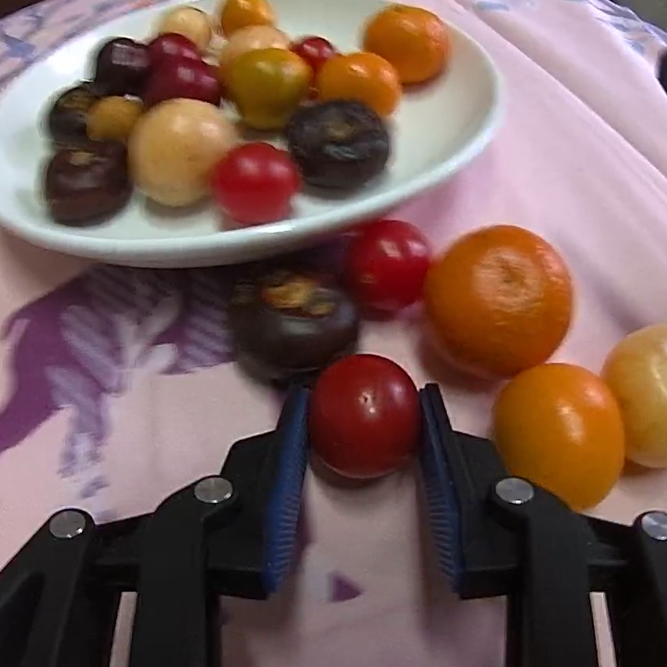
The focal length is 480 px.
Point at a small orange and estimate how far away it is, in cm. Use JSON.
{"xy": [558, 431], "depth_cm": 10.2}
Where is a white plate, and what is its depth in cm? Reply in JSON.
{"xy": [445, 123], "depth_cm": 21.3}
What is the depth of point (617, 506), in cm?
11.5
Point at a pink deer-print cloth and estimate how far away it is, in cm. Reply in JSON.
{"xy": [4, 343], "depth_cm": 14.2}
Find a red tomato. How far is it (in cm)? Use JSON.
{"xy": [366, 403], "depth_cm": 10.8}
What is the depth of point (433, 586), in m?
0.104
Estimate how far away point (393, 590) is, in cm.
10.4
